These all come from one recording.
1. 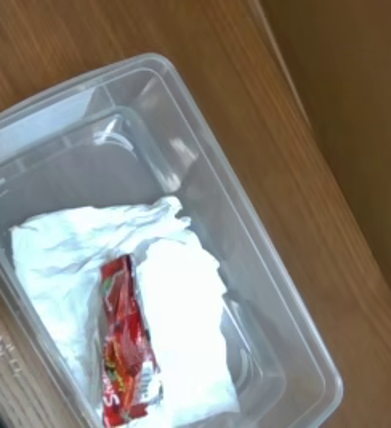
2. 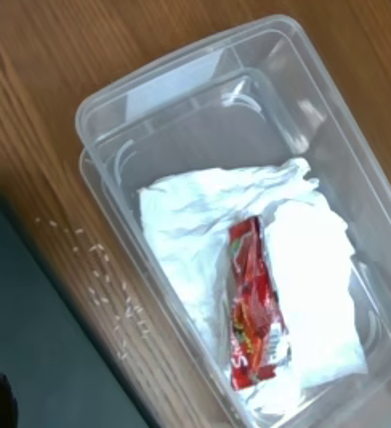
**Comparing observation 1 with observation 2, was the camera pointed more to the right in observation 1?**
Yes.

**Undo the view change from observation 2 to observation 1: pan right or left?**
Left.

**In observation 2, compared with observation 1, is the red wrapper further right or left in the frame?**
Right.

